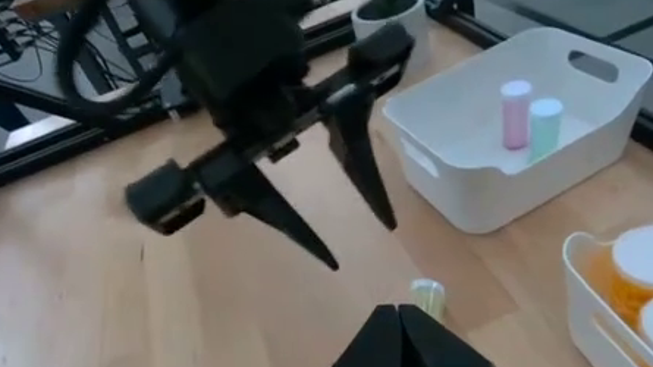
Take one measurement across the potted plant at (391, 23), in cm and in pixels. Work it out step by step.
Actual size ≈ 9.6 cm
Edge pixels: (352, 25), (427, 23)
Apparent size = √((427 − 352)² + (25 − 23)²) = 75 px
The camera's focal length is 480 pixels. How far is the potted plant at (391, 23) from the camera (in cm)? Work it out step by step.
Distance from the camera = focal length × actual size ÷ apparent size = 480 × 9.6 ÷ 75 = 61.4 cm
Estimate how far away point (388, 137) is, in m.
0.532
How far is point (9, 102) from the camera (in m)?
0.631
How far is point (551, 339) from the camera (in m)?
0.327
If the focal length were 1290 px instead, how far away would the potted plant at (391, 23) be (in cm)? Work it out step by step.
Distance from the camera = focal length × actual size ÷ apparent size = 1290 × 9.6 ÷ 75 = 165.1 cm
